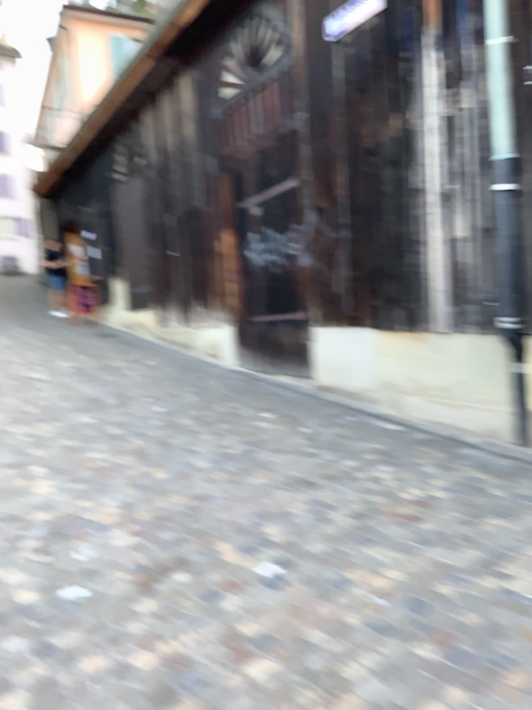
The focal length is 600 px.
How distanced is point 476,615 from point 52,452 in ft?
10.5

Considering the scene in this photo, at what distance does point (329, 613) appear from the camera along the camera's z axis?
2.34 meters

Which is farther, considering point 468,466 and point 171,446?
point 171,446

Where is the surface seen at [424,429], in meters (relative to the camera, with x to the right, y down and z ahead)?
(1.30, 0.68, 4.89)

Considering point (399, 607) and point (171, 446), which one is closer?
point (399, 607)

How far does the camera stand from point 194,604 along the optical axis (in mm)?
2443

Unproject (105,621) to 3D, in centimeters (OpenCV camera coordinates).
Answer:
(-63, 108, 235)

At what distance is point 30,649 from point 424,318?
3650mm

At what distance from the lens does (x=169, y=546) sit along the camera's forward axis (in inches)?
117

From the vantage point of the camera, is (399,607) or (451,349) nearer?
(399,607)

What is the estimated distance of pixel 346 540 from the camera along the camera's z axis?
294 cm

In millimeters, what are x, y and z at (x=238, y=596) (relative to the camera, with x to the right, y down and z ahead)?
(-111, 1038, 2490)

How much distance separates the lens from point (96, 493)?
366 centimetres

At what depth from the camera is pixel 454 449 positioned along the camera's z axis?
428 centimetres

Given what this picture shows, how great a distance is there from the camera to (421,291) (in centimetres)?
482

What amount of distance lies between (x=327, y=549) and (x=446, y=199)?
2.89 m

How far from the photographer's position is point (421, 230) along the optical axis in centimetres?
479

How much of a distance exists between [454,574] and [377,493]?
0.95 metres

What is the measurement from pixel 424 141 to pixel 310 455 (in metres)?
2.59

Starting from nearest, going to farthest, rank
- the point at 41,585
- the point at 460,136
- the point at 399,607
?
the point at 399,607
the point at 41,585
the point at 460,136

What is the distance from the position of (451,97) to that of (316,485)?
2.99 metres

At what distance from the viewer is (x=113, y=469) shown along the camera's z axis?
4.09 m

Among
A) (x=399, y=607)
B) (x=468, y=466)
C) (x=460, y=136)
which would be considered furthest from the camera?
(x=460, y=136)
